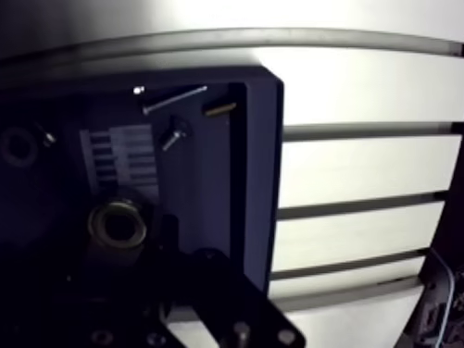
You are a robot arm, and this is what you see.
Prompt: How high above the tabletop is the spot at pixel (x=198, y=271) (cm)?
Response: 7.4

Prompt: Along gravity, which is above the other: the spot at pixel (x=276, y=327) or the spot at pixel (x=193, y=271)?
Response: spot at pixel (x=276, y=327)

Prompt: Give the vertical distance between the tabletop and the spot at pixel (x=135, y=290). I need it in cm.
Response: 9.2

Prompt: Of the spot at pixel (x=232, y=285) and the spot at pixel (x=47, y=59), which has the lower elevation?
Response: spot at pixel (x=47, y=59)

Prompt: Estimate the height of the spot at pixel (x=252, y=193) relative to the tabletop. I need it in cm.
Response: 2.9

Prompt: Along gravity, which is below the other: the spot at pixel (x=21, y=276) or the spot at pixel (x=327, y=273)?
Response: spot at pixel (x=327, y=273)

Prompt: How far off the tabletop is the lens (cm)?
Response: 16.6

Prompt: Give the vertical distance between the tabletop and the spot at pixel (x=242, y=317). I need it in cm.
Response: 10.0

